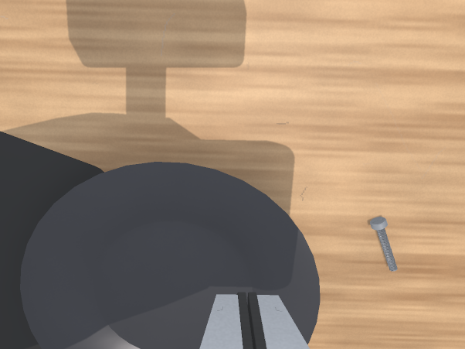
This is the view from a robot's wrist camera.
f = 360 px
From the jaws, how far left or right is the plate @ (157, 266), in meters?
left: 0.039

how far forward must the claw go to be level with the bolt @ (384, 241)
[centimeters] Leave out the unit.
7.1

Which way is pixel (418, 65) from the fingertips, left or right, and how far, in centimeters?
right: 7.9

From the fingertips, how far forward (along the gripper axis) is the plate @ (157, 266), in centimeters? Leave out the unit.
7.3

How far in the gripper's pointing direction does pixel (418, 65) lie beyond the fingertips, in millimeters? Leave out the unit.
75

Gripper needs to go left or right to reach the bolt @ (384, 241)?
right

